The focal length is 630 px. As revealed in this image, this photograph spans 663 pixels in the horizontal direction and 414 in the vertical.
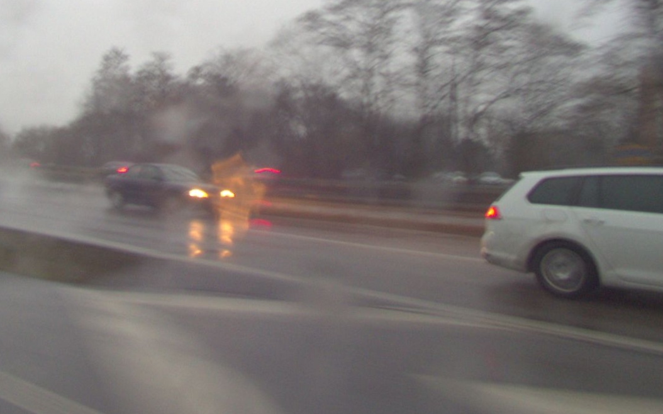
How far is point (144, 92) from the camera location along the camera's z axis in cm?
6546

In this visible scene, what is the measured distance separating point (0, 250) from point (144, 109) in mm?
59766

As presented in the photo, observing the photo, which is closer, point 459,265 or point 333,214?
point 459,265

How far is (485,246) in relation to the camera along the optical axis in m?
7.86

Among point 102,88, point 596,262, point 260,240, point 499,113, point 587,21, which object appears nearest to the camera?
point 596,262

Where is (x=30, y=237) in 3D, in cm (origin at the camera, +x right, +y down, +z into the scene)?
(-587, 62, 1159)

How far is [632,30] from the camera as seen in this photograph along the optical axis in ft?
103

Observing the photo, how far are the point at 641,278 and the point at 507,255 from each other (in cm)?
129

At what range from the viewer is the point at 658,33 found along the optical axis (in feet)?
96.7

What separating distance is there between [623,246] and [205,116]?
45.0m

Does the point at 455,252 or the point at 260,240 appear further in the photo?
the point at 260,240

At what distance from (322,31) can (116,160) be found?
27199 millimetres

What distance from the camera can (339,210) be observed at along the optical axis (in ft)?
57.1

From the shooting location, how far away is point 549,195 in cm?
755

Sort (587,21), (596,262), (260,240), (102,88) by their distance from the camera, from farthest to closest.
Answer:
(102,88), (587,21), (260,240), (596,262)

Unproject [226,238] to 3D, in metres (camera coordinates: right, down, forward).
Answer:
(-2.23, 0.65, 13.24)

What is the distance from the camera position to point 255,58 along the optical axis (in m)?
59.0

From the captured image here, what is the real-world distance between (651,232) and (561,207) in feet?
2.73

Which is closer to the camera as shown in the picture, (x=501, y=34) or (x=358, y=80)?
(x=501, y=34)

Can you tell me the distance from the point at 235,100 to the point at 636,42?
112 ft

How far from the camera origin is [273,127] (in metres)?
56.8

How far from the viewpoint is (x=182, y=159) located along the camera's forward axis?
50409mm

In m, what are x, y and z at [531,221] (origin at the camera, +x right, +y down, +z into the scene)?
(2.18, 0.13, 7.57)
